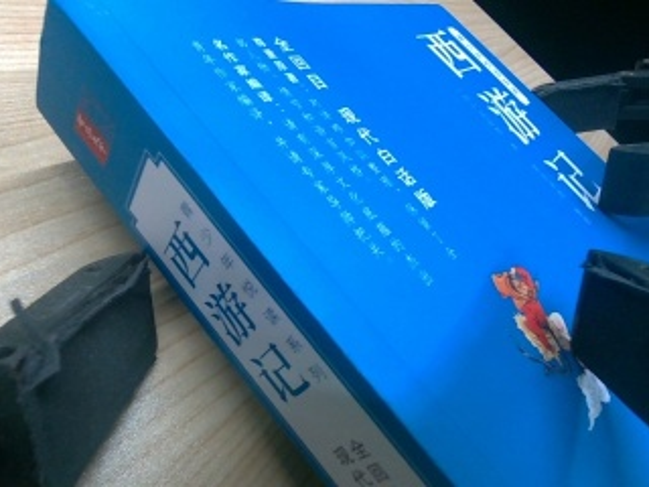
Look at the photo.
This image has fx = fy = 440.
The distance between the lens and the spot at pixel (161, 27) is 3.1 in.
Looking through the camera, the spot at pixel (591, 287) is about 3.3 in away.
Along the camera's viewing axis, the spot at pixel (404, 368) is 2.6 in out.
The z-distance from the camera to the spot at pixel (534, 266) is 3.9 in.
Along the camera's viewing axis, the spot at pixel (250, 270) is 2.6 in out.
